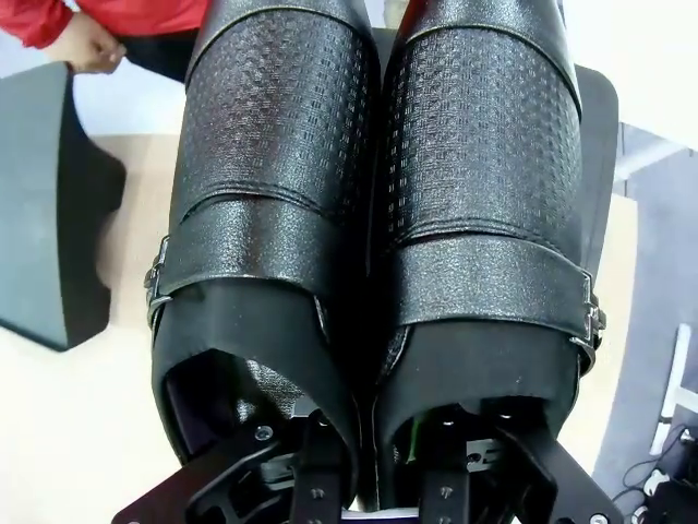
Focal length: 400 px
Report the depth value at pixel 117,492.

33.4 cm

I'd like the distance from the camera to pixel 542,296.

8.9 cm

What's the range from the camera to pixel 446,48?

10.3 cm

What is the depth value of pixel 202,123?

10.9 cm

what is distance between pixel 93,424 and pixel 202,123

38.9 cm

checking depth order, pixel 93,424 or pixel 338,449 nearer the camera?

Pixel 338,449

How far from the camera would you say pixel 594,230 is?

20.5 cm

